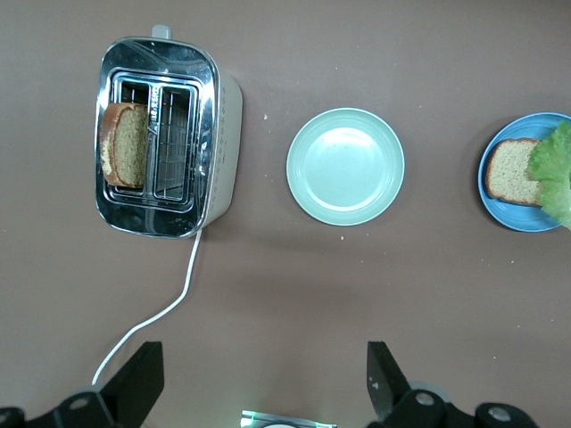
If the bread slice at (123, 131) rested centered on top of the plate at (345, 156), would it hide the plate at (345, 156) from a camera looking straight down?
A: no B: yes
A
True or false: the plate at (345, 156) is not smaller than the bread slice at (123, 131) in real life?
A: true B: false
A
